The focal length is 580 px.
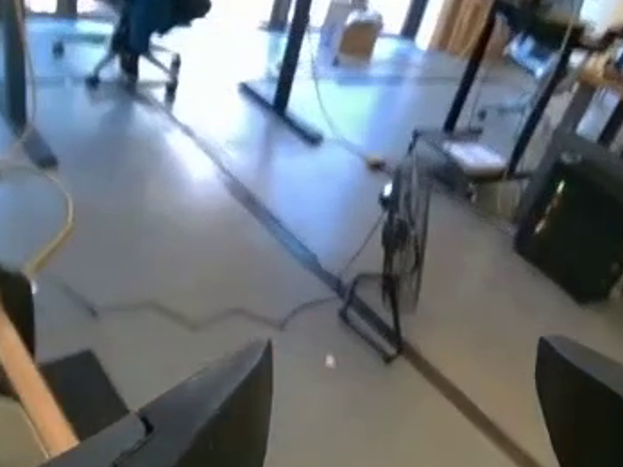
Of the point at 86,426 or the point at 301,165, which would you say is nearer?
the point at 86,426

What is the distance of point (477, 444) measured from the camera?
1.674 metres

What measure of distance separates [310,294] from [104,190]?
0.906 metres

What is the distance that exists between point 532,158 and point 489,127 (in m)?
0.680

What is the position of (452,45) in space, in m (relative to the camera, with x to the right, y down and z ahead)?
(1.299, -1.729, 5.294)

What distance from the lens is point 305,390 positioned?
1700 mm

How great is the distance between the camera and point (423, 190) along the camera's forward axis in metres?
1.854

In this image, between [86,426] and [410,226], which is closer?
[86,426]

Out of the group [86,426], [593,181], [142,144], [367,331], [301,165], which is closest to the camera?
[86,426]

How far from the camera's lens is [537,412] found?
1.854 m

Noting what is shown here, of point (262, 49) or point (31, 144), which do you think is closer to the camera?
point (31, 144)

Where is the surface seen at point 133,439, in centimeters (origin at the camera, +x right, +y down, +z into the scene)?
(-2.0, 2.4, 6.7)

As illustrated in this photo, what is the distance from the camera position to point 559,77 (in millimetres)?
2856

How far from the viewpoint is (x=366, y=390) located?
1755 millimetres

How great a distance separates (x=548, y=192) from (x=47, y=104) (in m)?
2.331

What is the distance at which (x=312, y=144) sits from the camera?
3.126m

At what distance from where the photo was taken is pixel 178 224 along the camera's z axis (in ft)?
7.320

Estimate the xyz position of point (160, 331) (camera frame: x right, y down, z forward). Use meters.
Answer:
(-0.448, 0.295, 1.759)

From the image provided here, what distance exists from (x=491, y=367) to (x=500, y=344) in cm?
15.5

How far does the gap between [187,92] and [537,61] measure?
7.505 ft

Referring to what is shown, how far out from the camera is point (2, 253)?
1.859 meters

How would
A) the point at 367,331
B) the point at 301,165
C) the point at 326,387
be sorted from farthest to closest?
the point at 301,165
the point at 367,331
the point at 326,387

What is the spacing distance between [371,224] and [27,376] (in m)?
2.147
